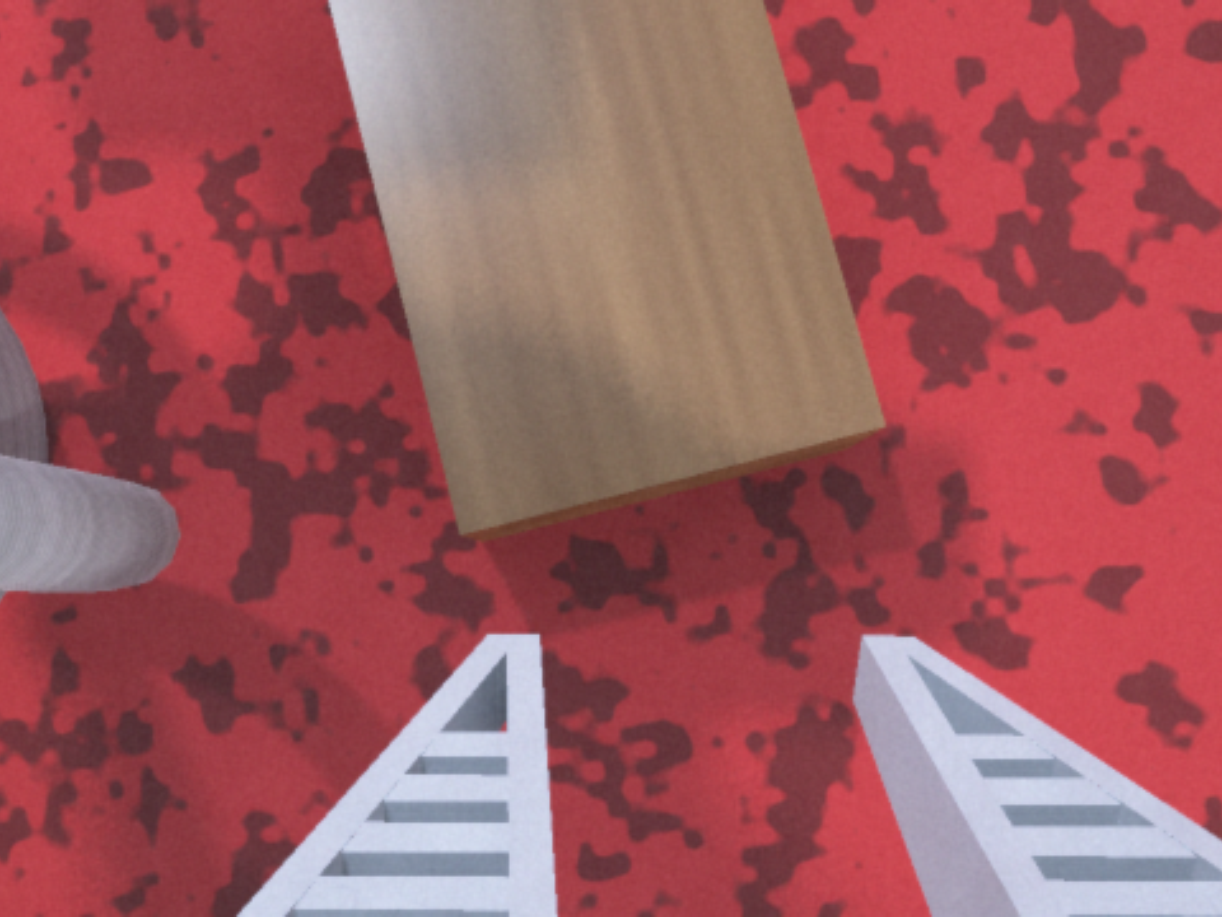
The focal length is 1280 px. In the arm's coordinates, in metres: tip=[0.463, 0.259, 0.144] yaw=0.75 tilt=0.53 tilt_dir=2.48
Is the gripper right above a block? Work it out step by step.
Block: pixel (604, 248)
Going straight down, the gripper lands at: (663, 632)
Offset right in the image ~ -0.008 m
Offset up in the image ~ 0.043 m
Image right, in the arm's axes = (cos(yaw), sin(yaw)) = (cos(0.75), sin(0.75)) = (0.732, 0.682)
Image up, in the arm's axes = (-sin(yaw), cos(yaw)) = (-0.682, 0.732)
Move = offset right * image right + offset up * image up = -0.008 * (0.732, 0.682) + 0.043 * (-0.682, 0.732) = (-0.035, 0.026) m
New position = tip + move = (0.463, 0.259) + (-0.035, 0.026) = (0.428, 0.285) m
Length of the move = sqrt((-0.035)**2 + 0.026**2) = 0.044 m
Lined up (within 0.02 m)? 0.044 >= 0.02, so no
